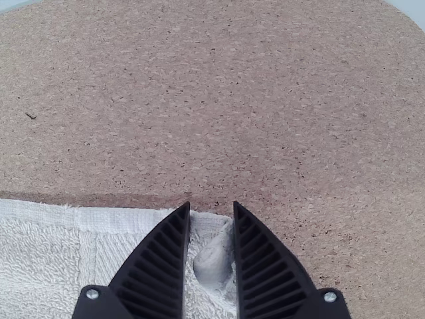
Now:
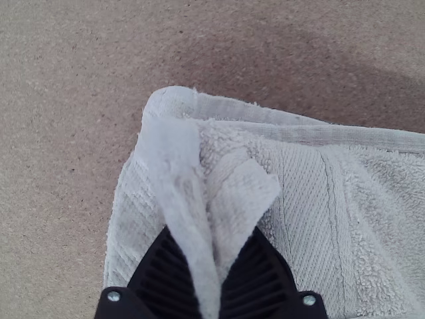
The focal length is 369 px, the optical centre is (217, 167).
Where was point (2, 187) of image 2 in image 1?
out of view
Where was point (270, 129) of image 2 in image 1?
out of view
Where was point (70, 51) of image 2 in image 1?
out of view
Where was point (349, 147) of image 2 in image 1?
out of view
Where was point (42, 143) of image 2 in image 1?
out of view
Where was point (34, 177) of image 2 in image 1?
out of view
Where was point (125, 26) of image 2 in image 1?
out of view
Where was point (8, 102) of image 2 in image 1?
out of view
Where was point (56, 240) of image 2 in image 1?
out of view
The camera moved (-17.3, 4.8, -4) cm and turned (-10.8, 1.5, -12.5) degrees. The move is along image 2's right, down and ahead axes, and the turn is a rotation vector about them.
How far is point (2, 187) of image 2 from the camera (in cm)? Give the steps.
Match in image 1: out of view, so can't triangulate
Estimated depth ~ 16.9 cm
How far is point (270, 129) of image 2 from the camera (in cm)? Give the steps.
Match in image 1: out of view, so can't triangulate
Estimated depth ~ 16.3 cm
